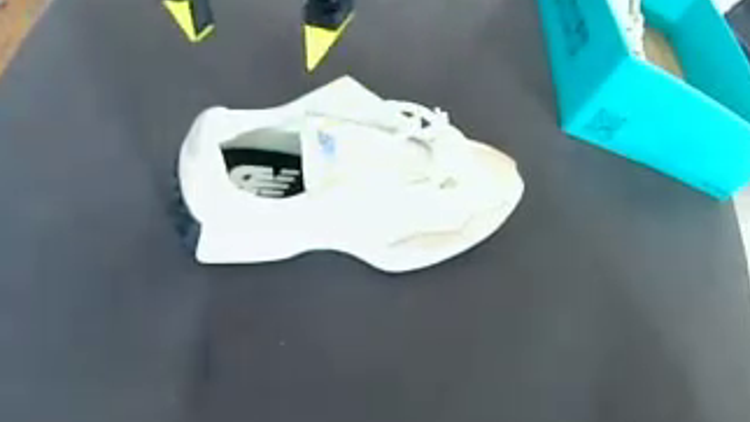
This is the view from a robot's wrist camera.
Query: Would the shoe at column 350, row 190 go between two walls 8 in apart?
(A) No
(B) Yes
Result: (B) Yes
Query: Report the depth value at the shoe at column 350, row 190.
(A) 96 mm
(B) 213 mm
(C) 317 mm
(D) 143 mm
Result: (C) 317 mm
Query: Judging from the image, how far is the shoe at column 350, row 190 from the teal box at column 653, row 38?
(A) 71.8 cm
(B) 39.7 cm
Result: (A) 71.8 cm
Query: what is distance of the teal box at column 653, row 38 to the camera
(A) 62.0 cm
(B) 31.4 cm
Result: (A) 62.0 cm
